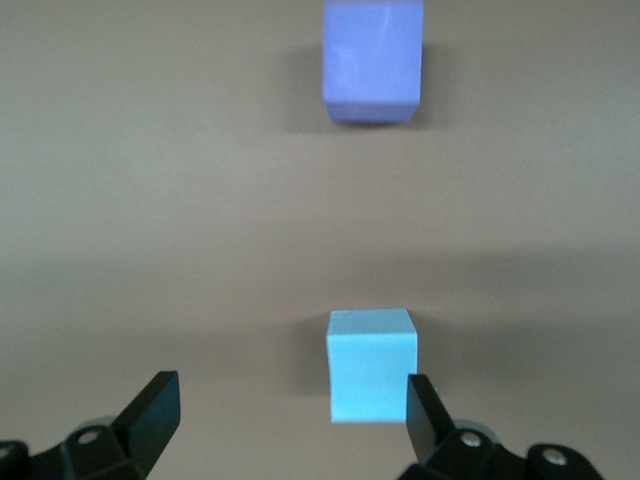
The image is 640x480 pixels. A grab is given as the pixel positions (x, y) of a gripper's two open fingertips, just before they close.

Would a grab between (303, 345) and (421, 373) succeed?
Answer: Yes

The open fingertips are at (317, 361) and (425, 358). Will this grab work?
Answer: Yes

